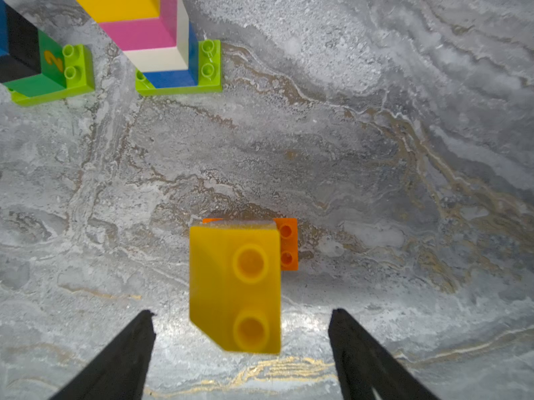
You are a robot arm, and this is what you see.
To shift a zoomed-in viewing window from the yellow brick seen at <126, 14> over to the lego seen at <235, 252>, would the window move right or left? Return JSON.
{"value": "right"}

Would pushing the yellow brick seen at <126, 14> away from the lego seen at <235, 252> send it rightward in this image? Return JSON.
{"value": "no"}

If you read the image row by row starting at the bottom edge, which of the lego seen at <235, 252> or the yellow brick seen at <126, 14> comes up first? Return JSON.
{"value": "the lego"}

